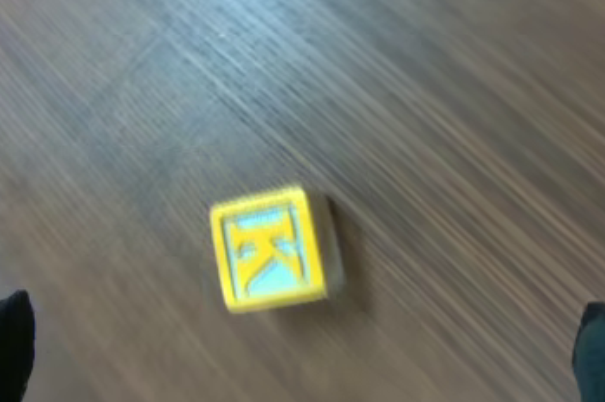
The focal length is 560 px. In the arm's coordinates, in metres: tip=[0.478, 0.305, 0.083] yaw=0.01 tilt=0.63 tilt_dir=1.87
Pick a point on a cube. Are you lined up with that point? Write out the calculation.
Cube: pixel (269, 227)
Spot straight below the gripper: (363, 275)
Error right in the image ≈ -0.024 m
Error up in the image ≈ 0.016 m
Image right, in the arm's axes = (cos(yaw), sin(yaw)) = (cos(0.01), sin(0.01)) = (1.000, 0.010)
Image up, in the arm's axes = (-sin(yaw), cos(yaw)) = (-0.010, 1.000)
Move = error right × image right + error up × image up = -0.024 × (1.000, 0.010) + 0.016 × (-0.010, 1.000) = (-0.024, 0.016) m
Target = tip + move = (0.478, 0.305) + (-0.024, 0.016) = (0.454, 0.321) m
Distance to move = √((-0.024)² + 0.016²) = 0.029 m
Lined up (within 0.02 m)? 0.029 ≥ 0.02, so no
